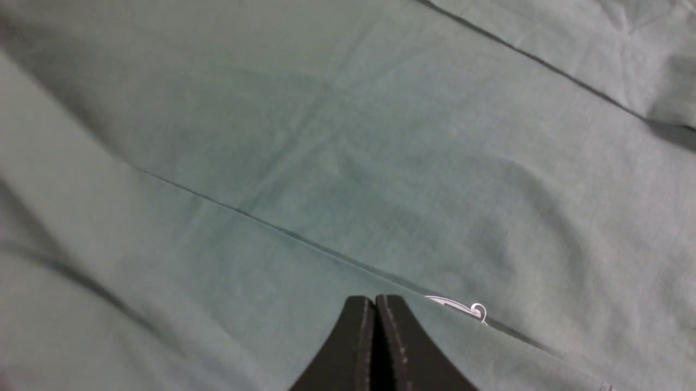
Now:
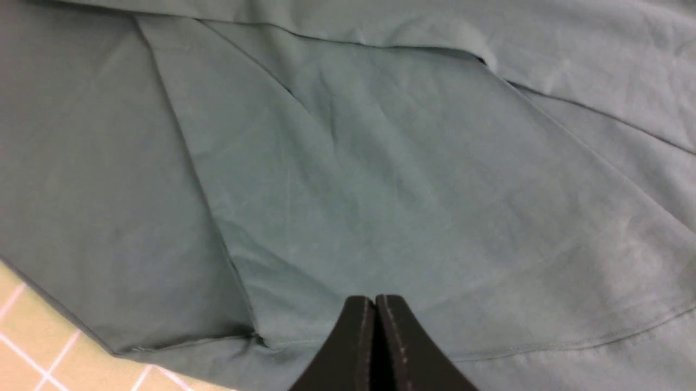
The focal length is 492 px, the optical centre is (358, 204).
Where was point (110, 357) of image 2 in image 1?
out of view
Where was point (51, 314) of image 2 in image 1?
out of view
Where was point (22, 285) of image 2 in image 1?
out of view
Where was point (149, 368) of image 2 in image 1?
out of view
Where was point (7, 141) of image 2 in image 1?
out of view
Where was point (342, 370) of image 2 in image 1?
on the gripper
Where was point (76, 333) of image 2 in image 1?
out of view
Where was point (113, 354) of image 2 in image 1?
out of view
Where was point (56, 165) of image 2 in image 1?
out of view
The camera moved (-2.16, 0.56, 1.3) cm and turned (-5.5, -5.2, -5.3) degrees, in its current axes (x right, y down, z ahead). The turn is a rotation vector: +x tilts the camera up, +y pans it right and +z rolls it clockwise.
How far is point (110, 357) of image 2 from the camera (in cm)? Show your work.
Match in image 1: out of view, so can't triangulate
Estimated depth ≈ 28.9 cm
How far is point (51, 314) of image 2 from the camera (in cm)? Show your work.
Match in image 1: out of view, so can't triangulate
Estimated depth ≈ 30.0 cm
